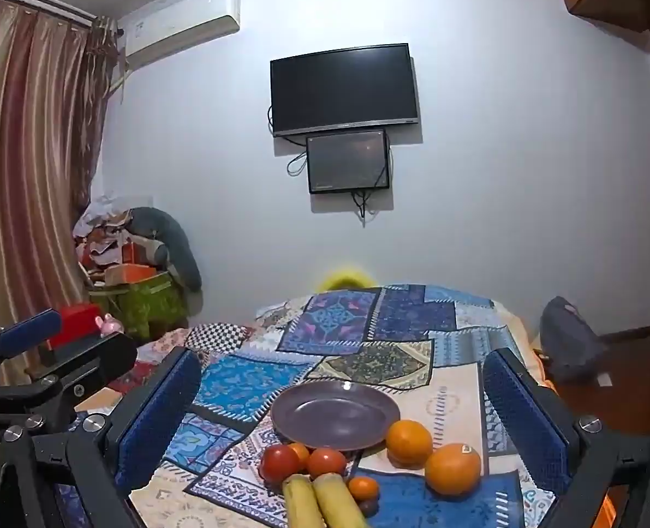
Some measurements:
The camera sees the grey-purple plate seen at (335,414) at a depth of 49 cm.
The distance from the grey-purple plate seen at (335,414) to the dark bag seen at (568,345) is 142 cm.
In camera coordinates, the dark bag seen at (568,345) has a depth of 129 cm.
